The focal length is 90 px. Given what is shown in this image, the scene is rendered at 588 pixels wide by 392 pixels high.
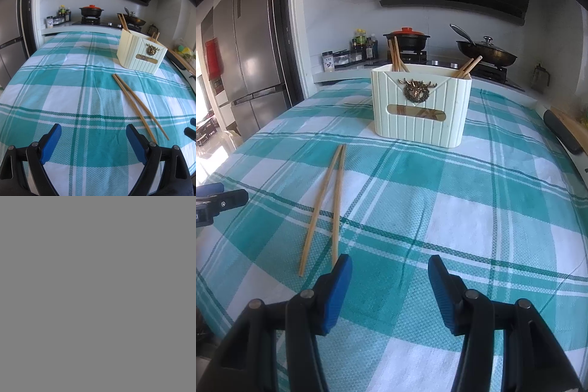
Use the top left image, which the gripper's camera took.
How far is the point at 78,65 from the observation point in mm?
281

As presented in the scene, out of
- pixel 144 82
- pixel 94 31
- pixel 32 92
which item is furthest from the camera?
pixel 94 31

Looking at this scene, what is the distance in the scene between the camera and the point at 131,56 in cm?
26.7

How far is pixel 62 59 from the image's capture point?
30.0 cm

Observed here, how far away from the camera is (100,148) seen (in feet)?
0.467

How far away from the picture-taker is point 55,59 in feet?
0.972

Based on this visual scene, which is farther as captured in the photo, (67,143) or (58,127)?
(67,143)

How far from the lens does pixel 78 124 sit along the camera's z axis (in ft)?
0.545

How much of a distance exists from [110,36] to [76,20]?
27.81 inches

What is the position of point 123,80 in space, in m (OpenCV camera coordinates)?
(0.075, -0.050, 0.260)

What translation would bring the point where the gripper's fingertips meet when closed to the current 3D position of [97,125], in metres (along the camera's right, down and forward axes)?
(0.007, 0.014, 0.039)

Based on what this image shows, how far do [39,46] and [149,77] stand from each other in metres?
0.813

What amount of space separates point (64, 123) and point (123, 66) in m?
0.265

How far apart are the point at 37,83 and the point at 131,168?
0.963 feet

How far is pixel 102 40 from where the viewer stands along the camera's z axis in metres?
0.474

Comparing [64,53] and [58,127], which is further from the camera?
[64,53]

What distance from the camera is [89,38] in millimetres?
487

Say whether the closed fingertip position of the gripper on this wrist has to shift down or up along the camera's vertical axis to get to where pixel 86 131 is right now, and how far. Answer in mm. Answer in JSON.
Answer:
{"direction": "down", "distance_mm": 23}

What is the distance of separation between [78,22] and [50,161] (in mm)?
1014

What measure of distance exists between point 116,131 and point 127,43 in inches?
10.22

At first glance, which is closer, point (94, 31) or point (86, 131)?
point (86, 131)

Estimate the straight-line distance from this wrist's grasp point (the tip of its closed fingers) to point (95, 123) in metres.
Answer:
0.043

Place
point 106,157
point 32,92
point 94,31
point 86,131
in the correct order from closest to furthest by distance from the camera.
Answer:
point 106,157 → point 86,131 → point 32,92 → point 94,31

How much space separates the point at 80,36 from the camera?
49.9 cm

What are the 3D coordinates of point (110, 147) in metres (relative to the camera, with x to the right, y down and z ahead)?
(0.023, 0.085, 0.146)

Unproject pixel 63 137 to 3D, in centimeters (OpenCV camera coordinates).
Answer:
(-6.0, 7.0, 14.5)

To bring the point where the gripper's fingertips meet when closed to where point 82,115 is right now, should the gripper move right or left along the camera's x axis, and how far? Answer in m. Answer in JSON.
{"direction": "left", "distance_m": 0.023}
